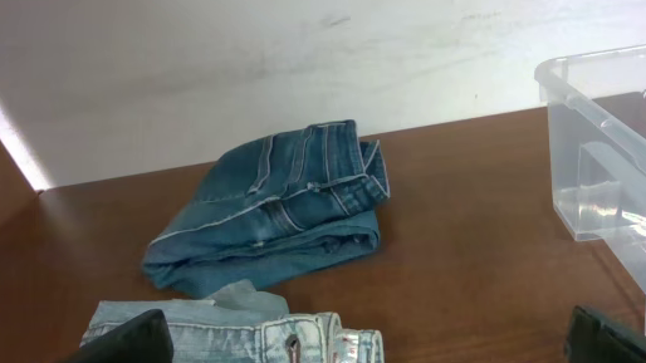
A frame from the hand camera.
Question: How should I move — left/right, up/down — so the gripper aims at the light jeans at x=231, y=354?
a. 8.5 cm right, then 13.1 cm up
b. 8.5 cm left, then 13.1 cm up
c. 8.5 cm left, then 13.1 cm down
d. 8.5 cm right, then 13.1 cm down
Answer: c.

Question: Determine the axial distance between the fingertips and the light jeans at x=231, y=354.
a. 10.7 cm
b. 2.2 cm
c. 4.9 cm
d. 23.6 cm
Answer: a.

